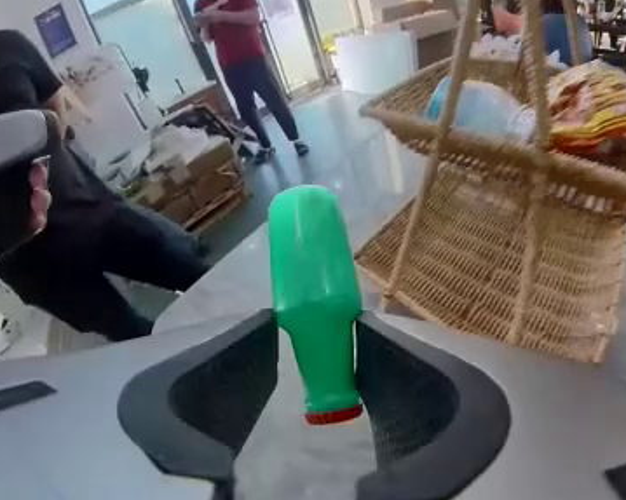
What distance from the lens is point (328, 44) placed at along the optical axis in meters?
2.95

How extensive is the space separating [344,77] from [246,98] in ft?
5.36

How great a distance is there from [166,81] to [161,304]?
2371 mm

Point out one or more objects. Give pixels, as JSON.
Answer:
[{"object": "green bottle", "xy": [313, 276]}]

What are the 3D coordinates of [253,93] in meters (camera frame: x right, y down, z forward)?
(-0.513, -1.283, 1.906)

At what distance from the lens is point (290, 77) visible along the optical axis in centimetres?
302.1

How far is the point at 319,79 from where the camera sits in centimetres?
321.7

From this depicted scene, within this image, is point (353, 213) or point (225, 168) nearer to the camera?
point (353, 213)

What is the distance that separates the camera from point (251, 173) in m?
2.21

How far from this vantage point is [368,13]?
8.955 ft

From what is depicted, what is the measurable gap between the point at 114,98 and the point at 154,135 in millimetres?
835

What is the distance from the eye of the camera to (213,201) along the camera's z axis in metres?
1.81

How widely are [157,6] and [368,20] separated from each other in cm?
285.9

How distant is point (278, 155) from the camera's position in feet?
7.58

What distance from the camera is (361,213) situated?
1.443 ft

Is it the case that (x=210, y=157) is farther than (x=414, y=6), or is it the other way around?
(x=414, y=6)

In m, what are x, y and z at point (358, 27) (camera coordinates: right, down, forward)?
(0.680, -3.293, 2.994)
